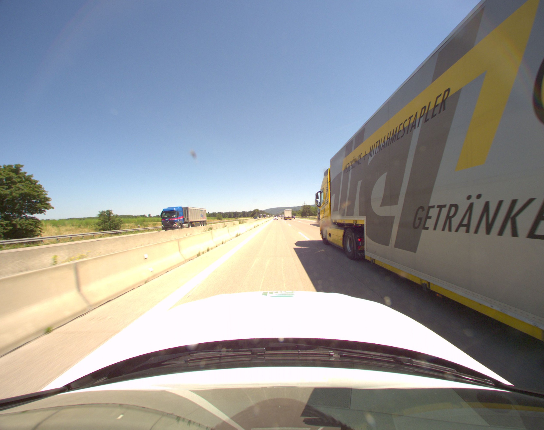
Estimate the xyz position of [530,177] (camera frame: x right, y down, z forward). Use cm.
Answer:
(252, -35, 201)

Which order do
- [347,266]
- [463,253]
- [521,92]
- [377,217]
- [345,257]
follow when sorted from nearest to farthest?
[521,92] → [463,253] → [377,217] → [347,266] → [345,257]

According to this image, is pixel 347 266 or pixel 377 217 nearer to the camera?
pixel 377 217

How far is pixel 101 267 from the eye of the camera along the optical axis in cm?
388

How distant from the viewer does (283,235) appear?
51.4 feet

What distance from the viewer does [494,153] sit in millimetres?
2319

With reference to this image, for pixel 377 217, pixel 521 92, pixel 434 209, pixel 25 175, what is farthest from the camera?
pixel 25 175

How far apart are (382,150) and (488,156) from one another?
2509 mm

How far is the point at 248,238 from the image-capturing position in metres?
14.2

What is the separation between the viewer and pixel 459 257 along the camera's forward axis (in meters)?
2.78

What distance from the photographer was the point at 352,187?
21.8 feet

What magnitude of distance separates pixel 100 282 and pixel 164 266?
1.90m

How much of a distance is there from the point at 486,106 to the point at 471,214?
4.14 feet

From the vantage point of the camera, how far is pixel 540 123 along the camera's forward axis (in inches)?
75.1

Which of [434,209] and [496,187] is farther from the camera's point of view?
[434,209]

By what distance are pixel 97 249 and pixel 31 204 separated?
30894mm

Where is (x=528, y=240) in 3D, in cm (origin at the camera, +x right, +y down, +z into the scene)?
(251, 26, 202)

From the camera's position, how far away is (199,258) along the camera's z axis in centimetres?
738

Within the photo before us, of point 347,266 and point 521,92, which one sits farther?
point 347,266

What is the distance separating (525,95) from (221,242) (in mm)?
11232

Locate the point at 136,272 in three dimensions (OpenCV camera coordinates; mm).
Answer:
(-3238, 1352, 4718)

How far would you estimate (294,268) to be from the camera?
6.01 meters

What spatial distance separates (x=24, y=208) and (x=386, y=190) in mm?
34427
